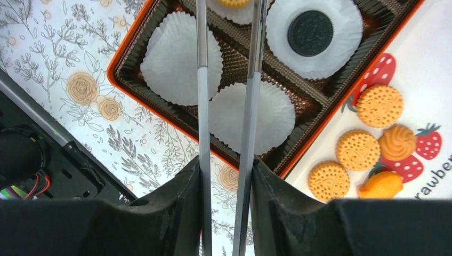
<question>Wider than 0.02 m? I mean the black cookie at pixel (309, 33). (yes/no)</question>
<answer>Yes</answer>
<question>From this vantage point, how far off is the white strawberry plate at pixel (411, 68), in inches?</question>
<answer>10.1</answer>
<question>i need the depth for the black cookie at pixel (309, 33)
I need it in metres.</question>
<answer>0.244</answer>
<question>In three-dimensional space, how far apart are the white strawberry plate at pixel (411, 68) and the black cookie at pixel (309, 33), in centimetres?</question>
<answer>12.5</answer>
